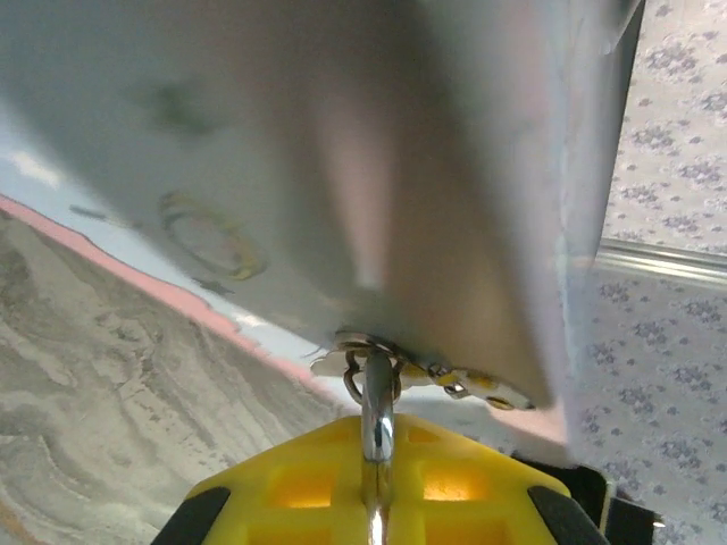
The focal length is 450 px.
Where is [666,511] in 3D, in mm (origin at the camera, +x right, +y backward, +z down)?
(404, -599, 324)

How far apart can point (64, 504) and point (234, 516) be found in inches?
2.94

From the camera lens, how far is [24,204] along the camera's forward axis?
8.4cm

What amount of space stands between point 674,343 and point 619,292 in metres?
0.12

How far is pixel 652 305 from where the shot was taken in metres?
0.74

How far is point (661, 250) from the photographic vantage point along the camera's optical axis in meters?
0.75

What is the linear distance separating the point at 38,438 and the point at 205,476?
0.06 meters

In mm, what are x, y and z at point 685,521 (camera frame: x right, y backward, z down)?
(421, -587, 331)

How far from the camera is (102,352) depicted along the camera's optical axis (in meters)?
0.10

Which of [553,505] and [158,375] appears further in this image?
[158,375]

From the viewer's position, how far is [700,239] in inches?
27.61

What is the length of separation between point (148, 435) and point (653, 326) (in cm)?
80.3

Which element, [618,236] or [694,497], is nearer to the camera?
[694,497]

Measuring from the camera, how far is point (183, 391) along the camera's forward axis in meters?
0.13

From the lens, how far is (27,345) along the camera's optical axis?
9.0 centimetres

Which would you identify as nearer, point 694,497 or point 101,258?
point 101,258

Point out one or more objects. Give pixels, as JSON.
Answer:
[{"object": "silver shackle", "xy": [376, 403]}]

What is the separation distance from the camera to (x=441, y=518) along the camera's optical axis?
2.26 inches
